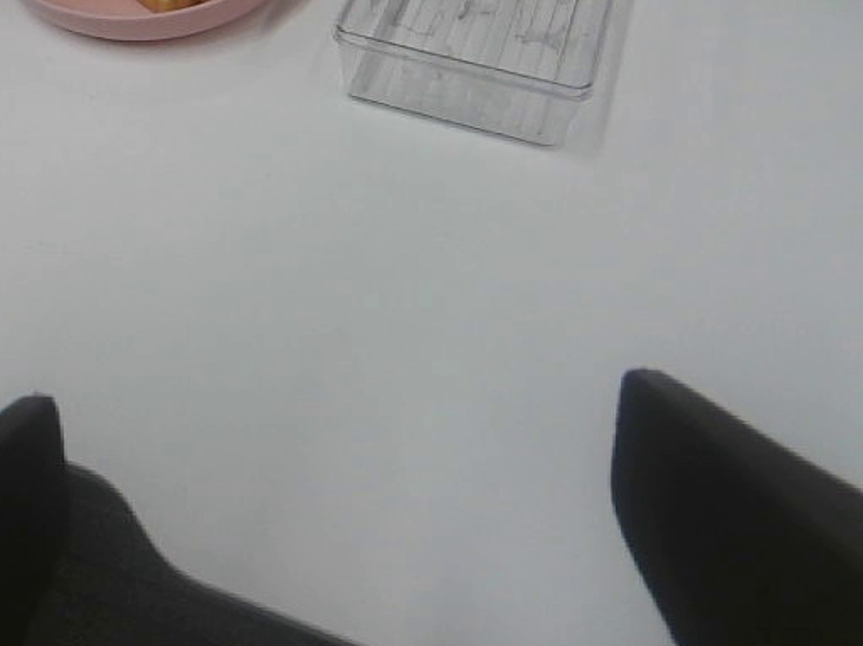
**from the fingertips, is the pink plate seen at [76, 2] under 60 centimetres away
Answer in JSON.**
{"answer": true}

